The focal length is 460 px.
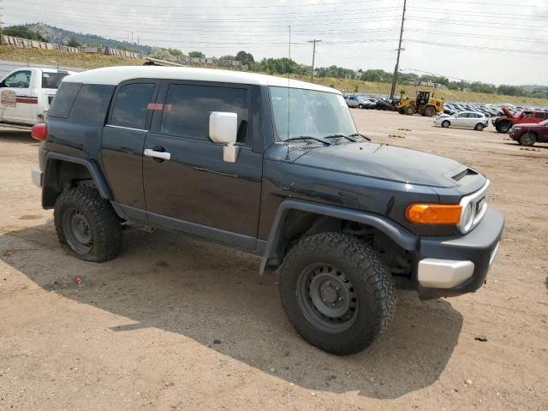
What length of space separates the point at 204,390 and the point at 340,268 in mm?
1197

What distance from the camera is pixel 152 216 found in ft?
13.9

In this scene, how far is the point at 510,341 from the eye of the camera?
3.65m

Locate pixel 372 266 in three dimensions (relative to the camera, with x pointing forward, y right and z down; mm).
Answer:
(3066, 660, 412)

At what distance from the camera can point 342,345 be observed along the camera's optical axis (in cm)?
323

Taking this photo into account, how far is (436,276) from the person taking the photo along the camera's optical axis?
288 cm

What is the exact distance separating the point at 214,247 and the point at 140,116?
6.22 feet

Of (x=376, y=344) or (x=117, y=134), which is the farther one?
(x=117, y=134)

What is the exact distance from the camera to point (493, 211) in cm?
386

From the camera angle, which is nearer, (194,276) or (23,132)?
(194,276)

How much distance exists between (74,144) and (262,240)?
2.36 m

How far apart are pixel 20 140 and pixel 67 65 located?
113 ft

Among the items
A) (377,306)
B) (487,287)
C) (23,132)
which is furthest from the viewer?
(23,132)

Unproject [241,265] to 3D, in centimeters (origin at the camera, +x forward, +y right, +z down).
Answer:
(497, -35, 66)

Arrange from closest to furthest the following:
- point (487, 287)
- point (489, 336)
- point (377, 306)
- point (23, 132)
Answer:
point (377, 306), point (489, 336), point (487, 287), point (23, 132)

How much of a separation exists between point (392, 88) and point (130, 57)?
38490 mm

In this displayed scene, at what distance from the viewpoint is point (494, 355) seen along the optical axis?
3.43 meters

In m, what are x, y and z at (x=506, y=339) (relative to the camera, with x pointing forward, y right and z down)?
(3.67, 1.87, 1.08)

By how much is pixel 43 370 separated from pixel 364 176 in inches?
98.9

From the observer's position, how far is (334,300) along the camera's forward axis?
10.9 feet

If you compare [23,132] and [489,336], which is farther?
[23,132]

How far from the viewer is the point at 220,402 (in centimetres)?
280

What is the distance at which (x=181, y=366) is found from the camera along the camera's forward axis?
3150 mm
